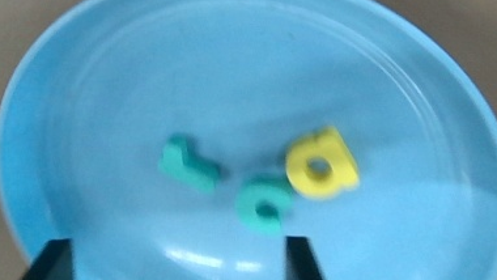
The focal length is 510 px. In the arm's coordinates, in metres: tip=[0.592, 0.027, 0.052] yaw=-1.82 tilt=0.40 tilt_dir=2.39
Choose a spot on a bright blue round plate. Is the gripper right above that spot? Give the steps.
Bright blue round plate: pixel (418, 76)
Going straight down, the gripper lands at: (208, 174)
Error right in the picture ≈ 0.074 m
Error up in the picture ≈ 0.050 m
Picture right, in the arm's axes = (cos(yaw), sin(yaw)) = (cos(-1.82), sin(-1.82)) = (-0.247, -0.969)
Picture up, in the arm's axes = (-sin(yaw), cos(yaw)) = (0.969, -0.247)
Move = error right × picture right + error up × picture up = 0.074 × (-0.247, -0.969) + 0.050 × (0.969, -0.247) = (0.030, -0.084) m
New position = tip + move = (0.592, 0.027) + (0.030, -0.084) = (0.622, -0.057) m
Length of the move = √(0.030² + (-0.084)²) = 0.089 m
Lined up (within 0.02 m)? 0.089 ≥ 0.02, so no
